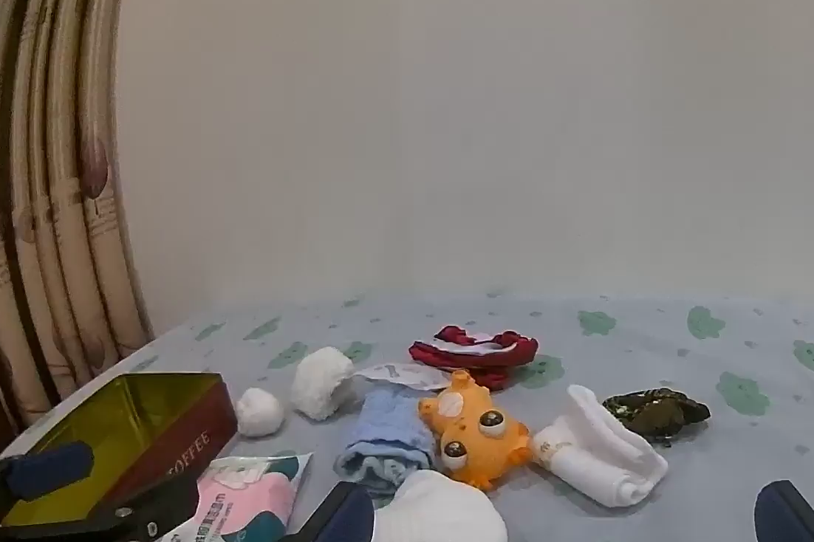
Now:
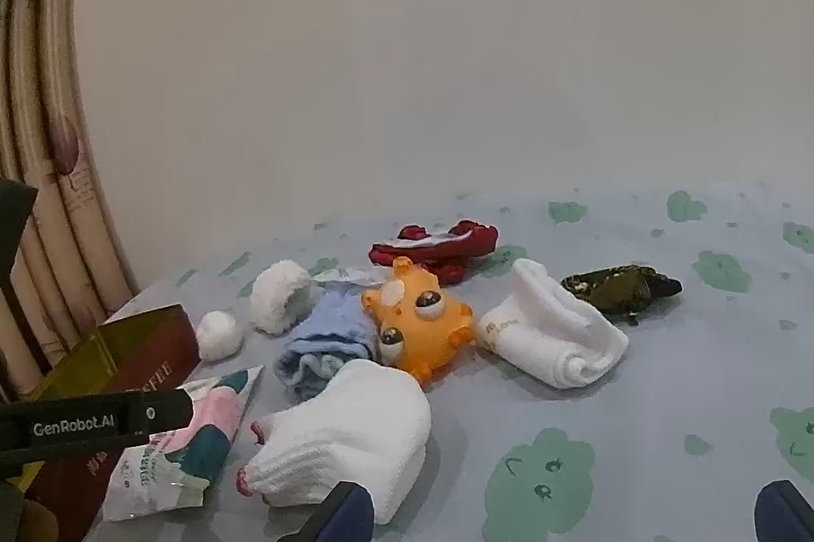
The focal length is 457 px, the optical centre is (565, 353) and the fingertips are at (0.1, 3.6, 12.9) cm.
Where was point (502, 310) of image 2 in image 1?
[554, 431]
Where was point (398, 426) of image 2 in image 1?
out of view
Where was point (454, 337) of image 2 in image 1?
[514, 454]
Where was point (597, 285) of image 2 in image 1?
[639, 411]
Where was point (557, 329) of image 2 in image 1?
[608, 454]
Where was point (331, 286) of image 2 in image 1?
[381, 384]
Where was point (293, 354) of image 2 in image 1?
[356, 454]
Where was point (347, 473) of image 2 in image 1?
out of view
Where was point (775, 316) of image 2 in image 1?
[791, 440]
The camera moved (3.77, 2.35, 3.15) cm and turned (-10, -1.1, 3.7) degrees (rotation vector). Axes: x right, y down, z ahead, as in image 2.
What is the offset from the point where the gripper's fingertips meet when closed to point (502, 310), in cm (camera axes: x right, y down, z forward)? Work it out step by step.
In image 1: (554, 431)
Lens distortion: small
Without the rotation = (554, 431) rotated by (10, 1.1, -3.7) degrees = (565, 351)
Disparity in x = 565 - 502 = 63 px
Pixels from centre = 565 - 565 = 0 px
Depth = (focal length * move right - pixels from centre * move ahead) / disparity = (457 * 3.77 - 0 * 3.15) / 63 = (1722.89 - 0) / 63 = 1722.89 / 63 = 27.3 cm
Right of the camera = (x - centre x) * depth / focal length = (502 - 565) * 27.3 / 457 = -3.8 cm
Down from the camera = (y - centre y) * depth / focal length = (310 - 353) * 27.3 / 457 = -2.6 cm
From the fingertips = (right, down, depth) - fingertips = (-3.8, -2.6, 27.3) - (0.1, 3.6, 12.9) = (-3.9, -6.2, 14.4) cm
Between the fingers? no
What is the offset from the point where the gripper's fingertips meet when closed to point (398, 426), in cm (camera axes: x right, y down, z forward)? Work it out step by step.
In image 1: out of view, so can't triangulate
Depth ≈ 17.1 cm
Right of the camera ≈ -6.6 cm
Down from the camera ≈ 2.9 cm
From the fingertips = (right, down, depth) - fingertips = (-6.6, 2.9, 17.1) - (0.1, 3.6, 12.9) = (-6.7, -0.7, 4.2) cm
Between the fingers? no
